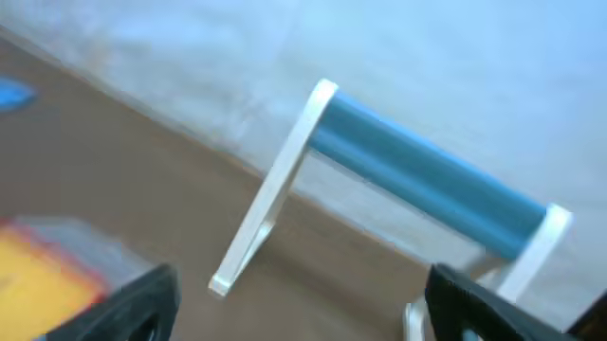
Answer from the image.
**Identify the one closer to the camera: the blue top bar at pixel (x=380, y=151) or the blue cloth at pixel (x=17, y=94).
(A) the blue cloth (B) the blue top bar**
B

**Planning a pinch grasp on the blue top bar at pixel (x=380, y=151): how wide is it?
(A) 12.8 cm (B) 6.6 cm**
B

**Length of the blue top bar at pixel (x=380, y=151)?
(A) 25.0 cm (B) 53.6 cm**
A

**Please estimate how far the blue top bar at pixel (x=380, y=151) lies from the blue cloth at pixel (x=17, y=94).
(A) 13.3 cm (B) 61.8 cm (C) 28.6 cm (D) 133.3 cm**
B

